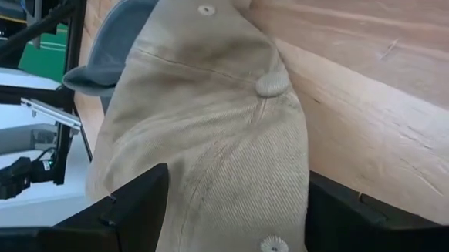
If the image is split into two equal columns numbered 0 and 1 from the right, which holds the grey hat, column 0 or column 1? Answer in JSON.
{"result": "column 1"}
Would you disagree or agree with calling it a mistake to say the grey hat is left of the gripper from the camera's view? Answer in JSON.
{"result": "disagree"}
